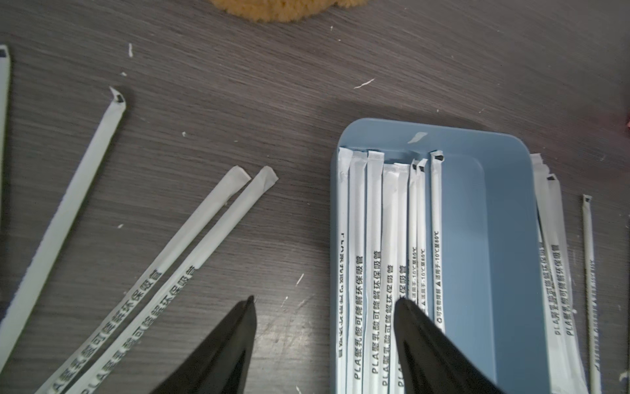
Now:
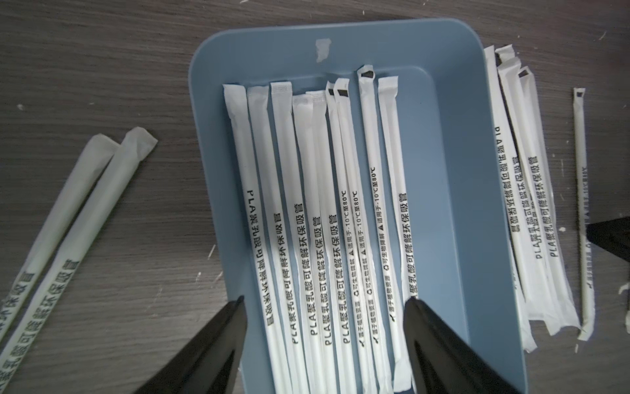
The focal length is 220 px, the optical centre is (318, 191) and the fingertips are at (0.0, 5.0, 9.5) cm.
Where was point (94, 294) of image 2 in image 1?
[199, 300]
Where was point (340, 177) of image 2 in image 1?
[412, 235]
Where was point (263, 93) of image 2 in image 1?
[363, 158]
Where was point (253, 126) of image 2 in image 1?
[350, 181]
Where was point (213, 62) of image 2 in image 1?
[350, 134]
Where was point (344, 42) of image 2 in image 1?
[434, 135]
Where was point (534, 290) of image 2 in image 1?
[553, 364]
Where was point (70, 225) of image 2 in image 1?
[198, 236]
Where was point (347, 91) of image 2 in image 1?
[424, 167]
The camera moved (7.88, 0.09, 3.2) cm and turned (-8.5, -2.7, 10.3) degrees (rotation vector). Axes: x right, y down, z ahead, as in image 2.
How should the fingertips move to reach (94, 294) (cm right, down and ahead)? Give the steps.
Match in image 1: (199, 300)
Lens distortion: small
Corrected for the turn = (199, 300) rotated by (8.5, 2.7, -10.3) degrees = (236, 277)
Parallax in x = 236 - 94 = 142 px
Pixels from centre = 236 - 318 = -82 px
Depth = (focal length · move right - pixels from centre · move ahead) / parallax = (220 · 7.88 - (-82) · 3.2) / 142 = (1733.6 - (-262.4)) / 142 = 1996 / 142 = 14.1 cm
Right of the camera ≈ -14.4 cm
Down from the camera ≈ 6.2 cm
Offset = (right, down, depth) - fingertips = (-14.4, 6.2, 14.1) - (0.0, 5.0, 9.5) = (-14.4, 1.2, 4.6) cm
Would closing now pinch that exact spot? no
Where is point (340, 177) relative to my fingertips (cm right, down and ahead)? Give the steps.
Match in image 1: (412, 235)
Lens distortion: small
Corrected for the turn = (412, 235) rotated by (8.5, 2.7, -10.3) degrees = (427, 184)
Parallax in x = 427 - 340 = 87 px
Pixels from centre = 427 - 318 = 109 px
Depth = (focal length · move right - pixels from centre · move ahead) / parallax = (220 · 7.88 - 109 · 3.2) / 87 = (1733.6 - 348.8) / 87 = 1384.8 / 87 = 15.9 cm
Right of the camera = (x - centre x) · depth / focal length = (340 - 318) · 15.9 / 220 = 1.6 cm
Down from the camera = (y - centre y) · depth / focal length = (177 - 191) · 15.9 / 220 = -1.0 cm
Offset = (right, down, depth) - fingertips = (1.6, -1.0, 15.9) - (0.0, 5.0, 9.5) = (1.6, -6.0, 6.4) cm
Would closing now pinch that exact spot? no
